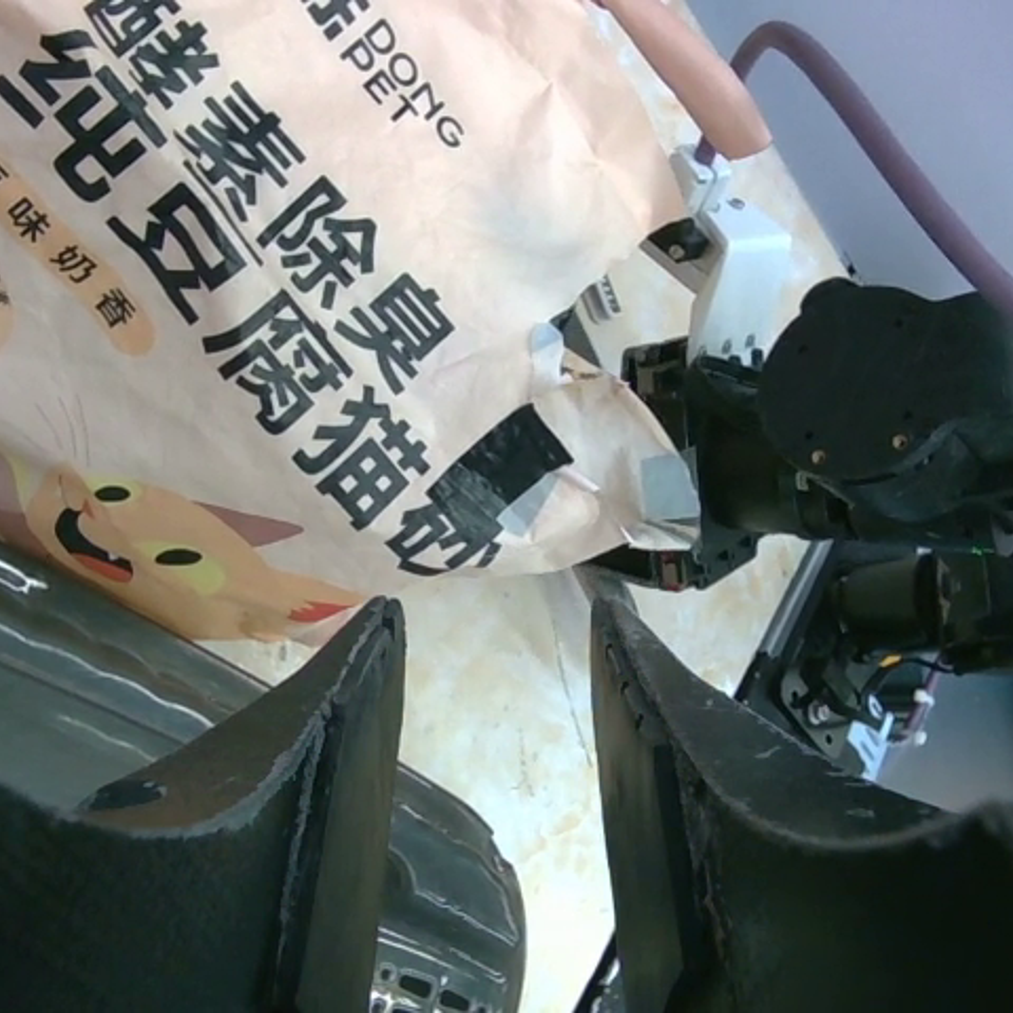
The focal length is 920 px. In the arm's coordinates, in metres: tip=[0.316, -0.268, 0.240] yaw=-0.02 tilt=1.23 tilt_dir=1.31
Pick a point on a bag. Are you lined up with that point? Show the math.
Bag: at (129, 269)
Spot straight below the gripper: (212, 690)
Error right in the image ≈ -0.053 m
Error up in the image ≈ 0.080 m
Image right, in the arm's axes = (cos(yaw), sin(yaw)) = (cos(-0.02), sin(-0.02)) = (1.000, -0.020)
Image up, in the arm's axes = (-sin(yaw), cos(yaw)) = (0.020, 1.000)
Move = error right · image right + error up · image up = -0.053 · (1.000, -0.020) + 0.080 · (0.020, 1.000) = (-0.051, 0.081) m
Goal = tip + move = (0.316, -0.268) + (-0.051, 0.081) = (0.265, -0.187) m
Distance to move = √((-0.051)² + 0.081²) = 0.096 m
Lined up (within 0.02 m)? 0.096 ≥ 0.02, so no
